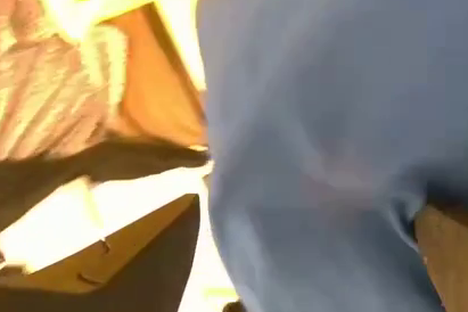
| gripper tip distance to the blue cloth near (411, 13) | 2.3 in |
